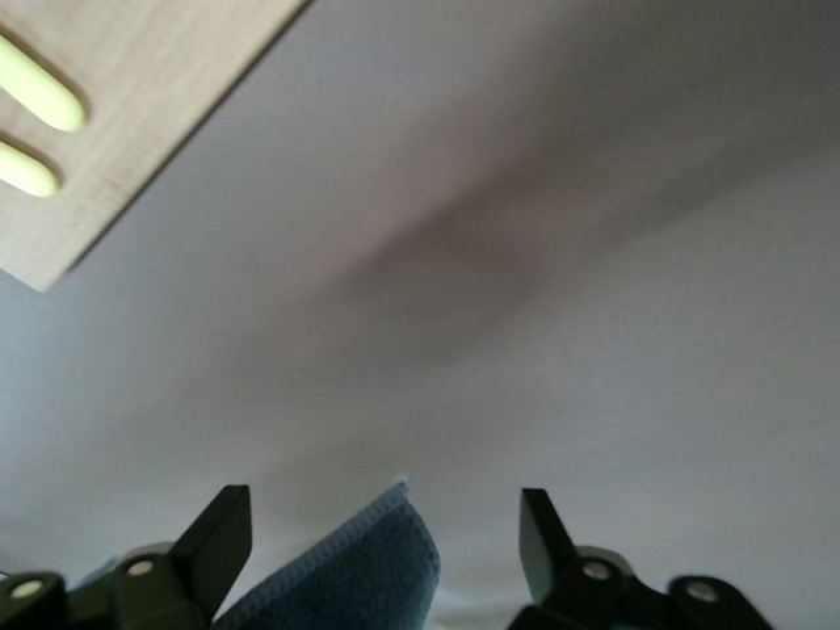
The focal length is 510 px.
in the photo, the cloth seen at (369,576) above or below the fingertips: Below.
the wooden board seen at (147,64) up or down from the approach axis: Up.
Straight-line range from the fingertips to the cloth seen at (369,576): 23 millimetres.
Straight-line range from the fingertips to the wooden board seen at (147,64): 201 millimetres.
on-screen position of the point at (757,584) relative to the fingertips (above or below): Below.
